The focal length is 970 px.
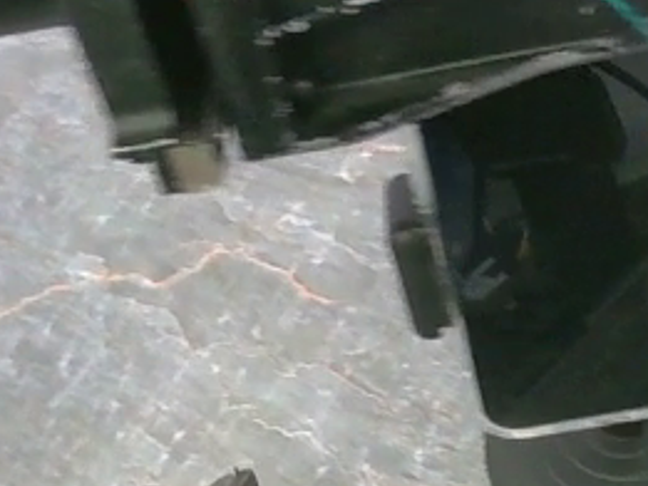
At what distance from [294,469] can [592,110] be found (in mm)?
270

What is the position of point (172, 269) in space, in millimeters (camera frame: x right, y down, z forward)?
(-77, 15, 524)

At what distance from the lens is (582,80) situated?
0.20 metres

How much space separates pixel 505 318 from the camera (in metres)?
0.24

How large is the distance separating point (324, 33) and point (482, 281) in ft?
0.27

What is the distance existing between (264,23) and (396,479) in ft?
0.92

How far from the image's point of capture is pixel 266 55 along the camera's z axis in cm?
16.7

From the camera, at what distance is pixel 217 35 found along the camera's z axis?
0.536 ft

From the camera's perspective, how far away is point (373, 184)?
0.51 m

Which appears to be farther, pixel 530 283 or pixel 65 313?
pixel 65 313

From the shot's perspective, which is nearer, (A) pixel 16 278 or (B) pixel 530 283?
(B) pixel 530 283

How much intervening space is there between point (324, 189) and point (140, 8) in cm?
36.3

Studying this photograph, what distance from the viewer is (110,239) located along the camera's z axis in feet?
1.81

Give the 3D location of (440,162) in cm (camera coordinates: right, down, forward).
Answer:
(2.5, -1.7, 21.1)

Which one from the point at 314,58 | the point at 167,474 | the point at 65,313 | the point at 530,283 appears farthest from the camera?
the point at 65,313

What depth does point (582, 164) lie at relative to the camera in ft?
0.69

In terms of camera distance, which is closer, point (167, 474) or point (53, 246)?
point (167, 474)

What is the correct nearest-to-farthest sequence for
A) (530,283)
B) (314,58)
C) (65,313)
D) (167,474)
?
(314,58) < (530,283) < (167,474) < (65,313)

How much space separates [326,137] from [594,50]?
53mm

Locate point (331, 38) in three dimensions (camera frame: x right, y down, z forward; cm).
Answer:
(0.2, -3.5, 17.7)

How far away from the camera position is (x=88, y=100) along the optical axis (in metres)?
0.63

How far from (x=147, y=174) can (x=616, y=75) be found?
0.40 metres

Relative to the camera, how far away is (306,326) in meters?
0.47
